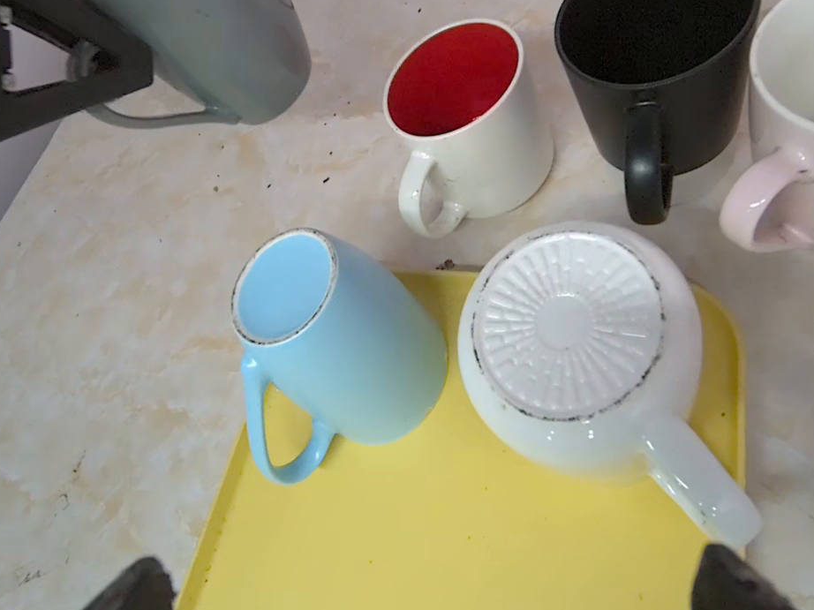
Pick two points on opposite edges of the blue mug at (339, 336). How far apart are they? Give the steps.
Real size: about 11.0 cm
Edge pixels: (326, 233), (354, 442)
Size in the image = sqrt((354 - 326)^2 + (442 - 233)^2) = 211 px
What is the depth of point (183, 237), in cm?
49.3
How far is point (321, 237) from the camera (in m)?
0.276
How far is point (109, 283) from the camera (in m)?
0.503
